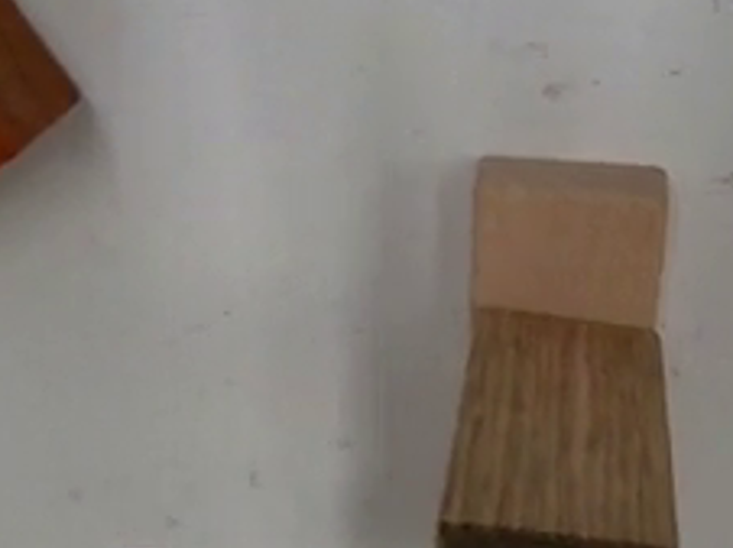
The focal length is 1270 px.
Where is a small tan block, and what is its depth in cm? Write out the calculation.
Position in the image: (572, 235)
Endpoints: (474, 235), (662, 247)
Span in pixels = sqrt((662 - 474)^2 + (247 - 235)^2) = 188 px
Real span: about 2.9 cm
Depth = focal length * real span / span in pixels = 1270 * 2.9 / 188 = 19.6 cm
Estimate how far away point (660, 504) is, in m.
0.159
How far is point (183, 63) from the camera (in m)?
0.198
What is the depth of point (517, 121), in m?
0.199
